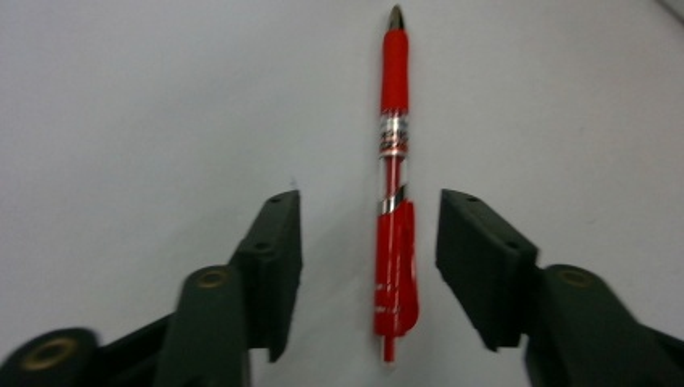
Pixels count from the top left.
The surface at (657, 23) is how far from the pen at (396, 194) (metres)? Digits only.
0.157
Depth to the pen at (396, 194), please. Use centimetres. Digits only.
13.8
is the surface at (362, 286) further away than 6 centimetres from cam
yes
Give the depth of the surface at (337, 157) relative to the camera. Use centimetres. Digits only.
14.7
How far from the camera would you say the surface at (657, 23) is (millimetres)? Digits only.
167
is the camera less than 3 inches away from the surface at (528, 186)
no
